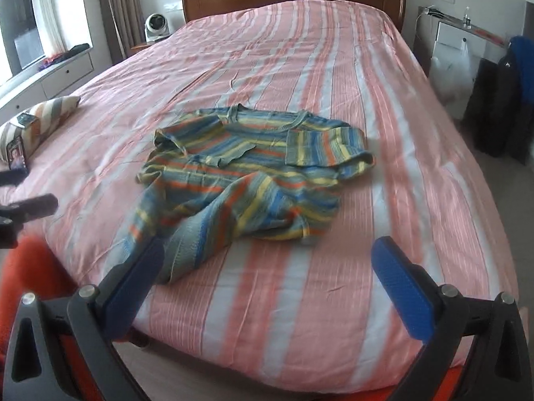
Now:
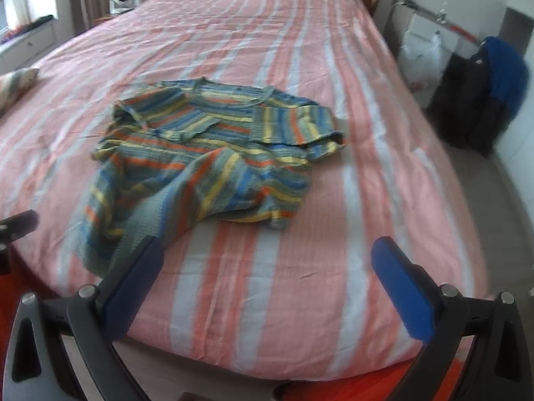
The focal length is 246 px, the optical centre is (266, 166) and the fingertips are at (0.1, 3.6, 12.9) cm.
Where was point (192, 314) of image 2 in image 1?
[225, 323]
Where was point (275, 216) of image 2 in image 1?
[305, 233]
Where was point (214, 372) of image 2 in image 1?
[247, 384]
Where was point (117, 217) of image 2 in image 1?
[160, 235]
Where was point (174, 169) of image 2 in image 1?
[213, 192]
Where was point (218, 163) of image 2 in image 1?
[252, 186]
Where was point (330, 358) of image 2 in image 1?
[352, 369]
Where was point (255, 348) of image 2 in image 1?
[281, 356]
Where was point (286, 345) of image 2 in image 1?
[311, 354]
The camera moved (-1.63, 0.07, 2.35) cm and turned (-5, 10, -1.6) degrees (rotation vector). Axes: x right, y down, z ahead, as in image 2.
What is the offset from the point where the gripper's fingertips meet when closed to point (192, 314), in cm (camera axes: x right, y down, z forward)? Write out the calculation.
Same point in image 1: (225, 323)
Lens distortion: too large to triangulate
Estimated depth ≈ 22.2 cm
Right of the camera ≈ -8.0 cm
Down from the camera ≈ 16.0 cm
From the fingertips = (right, down, depth) - fingertips = (-8.0, 16.0, 22.2) - (0.1, 3.6, 12.9) = (-8.1, 12.4, 9.3) cm
Between the fingers? no
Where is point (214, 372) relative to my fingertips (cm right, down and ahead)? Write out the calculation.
Same point in image 1: (247, 384)
Lens distortion: too large to triangulate
Estimated depth ≈ 20.2 cm
Right of the camera ≈ -6.0 cm
Down from the camera ≈ 23.4 cm
From the fingertips = (right, down, depth) - fingertips = (-6.0, 23.4, 20.2) - (0.1, 3.6, 12.9) = (-6.1, 19.8, 7.3) cm
Between the fingers? no
